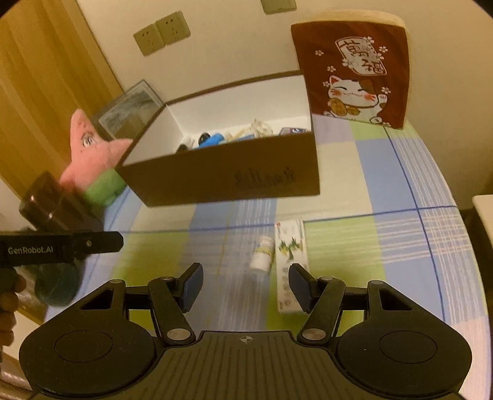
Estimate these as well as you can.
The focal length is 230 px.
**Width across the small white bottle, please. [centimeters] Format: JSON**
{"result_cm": 2.7}

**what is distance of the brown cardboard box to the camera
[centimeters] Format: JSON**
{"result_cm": 35.3}

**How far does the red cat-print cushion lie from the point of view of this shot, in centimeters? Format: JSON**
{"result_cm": 34.3}

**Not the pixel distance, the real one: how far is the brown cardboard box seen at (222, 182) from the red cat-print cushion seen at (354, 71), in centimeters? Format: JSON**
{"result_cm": 33.2}

